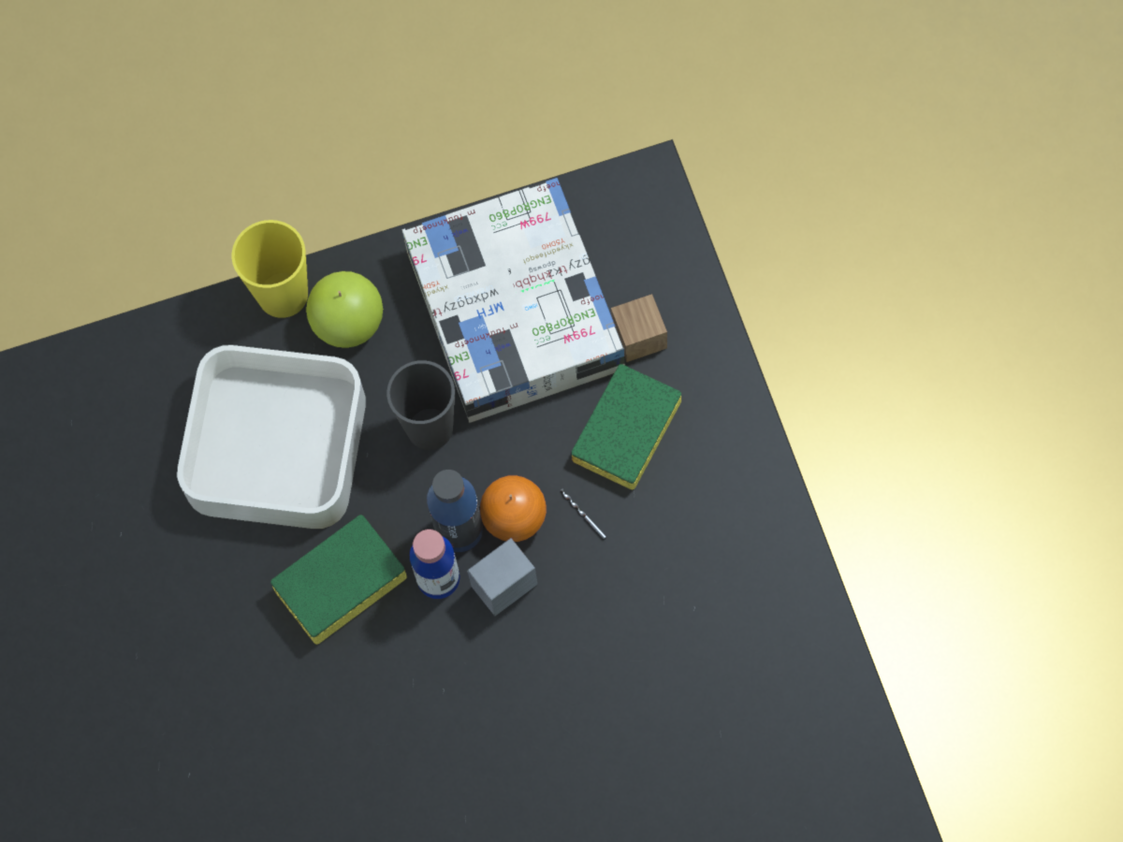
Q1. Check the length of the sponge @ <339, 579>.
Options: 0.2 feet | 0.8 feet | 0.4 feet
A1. 0.4 feet

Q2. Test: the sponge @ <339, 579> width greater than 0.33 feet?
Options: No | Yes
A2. No

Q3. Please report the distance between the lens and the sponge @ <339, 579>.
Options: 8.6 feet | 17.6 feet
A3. 8.6 feet

